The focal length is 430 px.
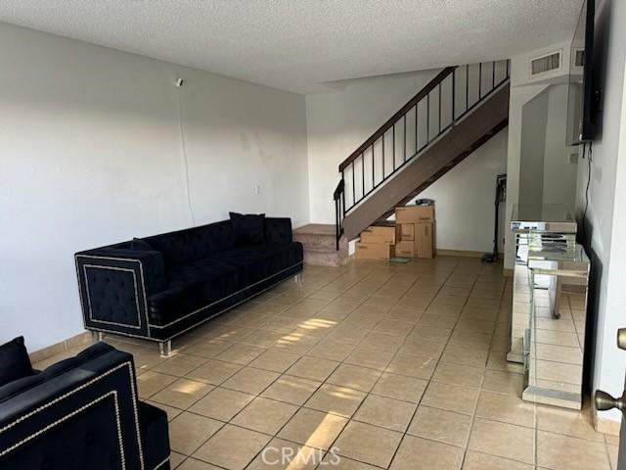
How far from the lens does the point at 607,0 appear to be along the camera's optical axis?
265cm

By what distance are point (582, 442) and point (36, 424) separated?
2.47 m

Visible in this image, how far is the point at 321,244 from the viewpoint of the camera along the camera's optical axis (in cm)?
627

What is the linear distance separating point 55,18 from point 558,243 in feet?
12.2

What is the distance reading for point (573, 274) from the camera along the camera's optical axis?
245 centimetres

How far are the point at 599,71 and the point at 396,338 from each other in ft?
7.75

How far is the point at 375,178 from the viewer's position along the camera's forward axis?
6918 mm

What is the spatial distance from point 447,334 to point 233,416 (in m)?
1.94

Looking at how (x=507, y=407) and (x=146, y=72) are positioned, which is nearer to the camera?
(x=507, y=407)

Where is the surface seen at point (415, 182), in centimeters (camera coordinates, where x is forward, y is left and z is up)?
(571, -134, 69)

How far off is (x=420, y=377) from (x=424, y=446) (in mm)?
732

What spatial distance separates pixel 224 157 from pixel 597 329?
424 centimetres

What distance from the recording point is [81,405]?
58.0 inches

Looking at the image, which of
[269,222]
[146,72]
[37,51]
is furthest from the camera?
[269,222]

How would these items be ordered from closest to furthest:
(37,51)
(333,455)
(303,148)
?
1. (333,455)
2. (37,51)
3. (303,148)

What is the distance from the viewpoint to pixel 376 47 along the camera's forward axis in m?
4.08

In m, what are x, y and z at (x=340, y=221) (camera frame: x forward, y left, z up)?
(6.61, -0.42, 0.20)

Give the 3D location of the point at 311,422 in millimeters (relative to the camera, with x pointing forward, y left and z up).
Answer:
(2506, 8, -1080)

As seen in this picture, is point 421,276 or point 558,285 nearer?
point 558,285

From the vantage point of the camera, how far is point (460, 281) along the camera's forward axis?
5141mm

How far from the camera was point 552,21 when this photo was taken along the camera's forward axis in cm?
349

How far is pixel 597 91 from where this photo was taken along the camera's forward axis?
2654 millimetres

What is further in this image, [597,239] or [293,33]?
[293,33]
